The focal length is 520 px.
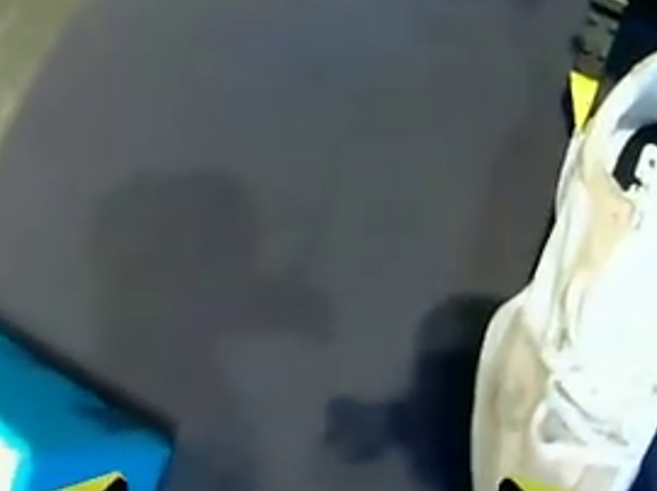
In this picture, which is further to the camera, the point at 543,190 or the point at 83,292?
the point at 83,292

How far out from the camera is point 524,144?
0.335 m

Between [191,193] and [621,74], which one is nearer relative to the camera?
[621,74]

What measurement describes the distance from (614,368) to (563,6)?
306mm

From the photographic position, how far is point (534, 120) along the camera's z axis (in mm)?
338

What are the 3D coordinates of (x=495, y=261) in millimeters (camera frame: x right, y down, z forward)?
(106, 9, 317)

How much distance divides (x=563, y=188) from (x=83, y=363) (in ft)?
1.217

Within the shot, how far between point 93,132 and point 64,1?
70.25 inches

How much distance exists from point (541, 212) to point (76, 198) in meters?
0.370

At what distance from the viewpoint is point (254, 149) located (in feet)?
1.246

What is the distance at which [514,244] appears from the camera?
0.317m

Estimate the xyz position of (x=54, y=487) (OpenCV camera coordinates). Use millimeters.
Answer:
(-142, 123, 218)

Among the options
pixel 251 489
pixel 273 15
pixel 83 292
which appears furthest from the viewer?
pixel 273 15

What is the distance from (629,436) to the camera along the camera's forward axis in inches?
7.63

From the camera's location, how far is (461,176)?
338 mm

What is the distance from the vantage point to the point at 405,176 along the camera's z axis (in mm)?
347

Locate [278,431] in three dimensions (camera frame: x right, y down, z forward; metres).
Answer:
(-0.032, 0.120, 0.316)

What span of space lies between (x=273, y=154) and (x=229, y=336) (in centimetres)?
13.6

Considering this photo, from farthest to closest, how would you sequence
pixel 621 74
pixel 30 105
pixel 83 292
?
pixel 30 105 > pixel 83 292 > pixel 621 74

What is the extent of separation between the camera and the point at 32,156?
441mm

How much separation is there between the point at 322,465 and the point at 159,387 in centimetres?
12.9

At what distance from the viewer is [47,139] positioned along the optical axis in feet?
1.451

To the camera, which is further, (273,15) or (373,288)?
(273,15)
